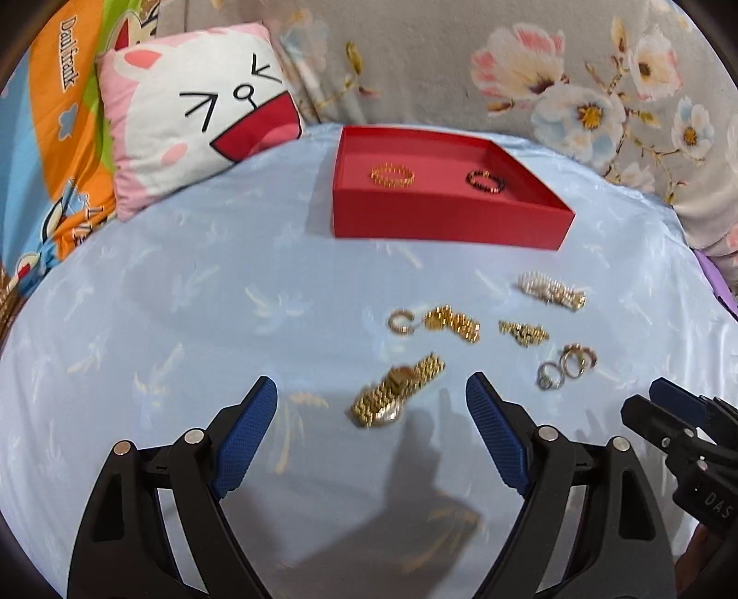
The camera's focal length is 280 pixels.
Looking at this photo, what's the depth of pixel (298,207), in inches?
11.1 in
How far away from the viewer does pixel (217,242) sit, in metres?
0.236 m
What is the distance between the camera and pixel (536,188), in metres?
0.286 m
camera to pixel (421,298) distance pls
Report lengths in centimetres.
19.7 cm
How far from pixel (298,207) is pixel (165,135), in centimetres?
24.8 cm
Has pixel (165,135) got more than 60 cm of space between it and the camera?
no
